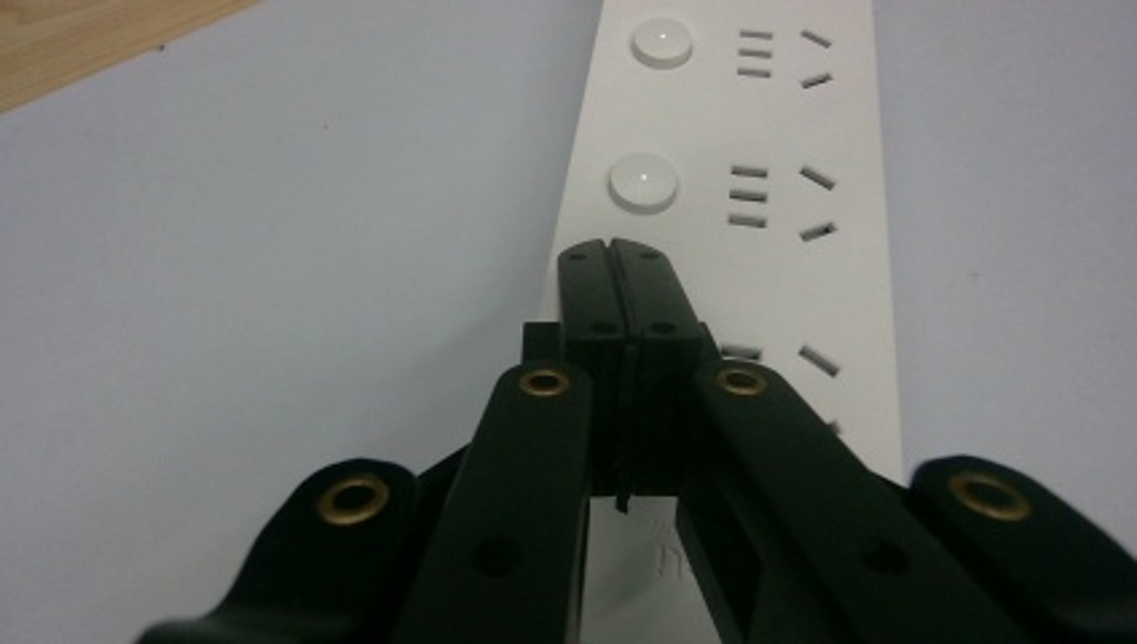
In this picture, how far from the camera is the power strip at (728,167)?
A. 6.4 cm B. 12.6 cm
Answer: B.
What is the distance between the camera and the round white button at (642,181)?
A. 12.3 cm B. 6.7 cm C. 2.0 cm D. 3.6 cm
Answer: A.
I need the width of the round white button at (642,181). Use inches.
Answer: 0.6 in.
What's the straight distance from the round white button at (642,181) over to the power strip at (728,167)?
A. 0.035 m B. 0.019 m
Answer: B.
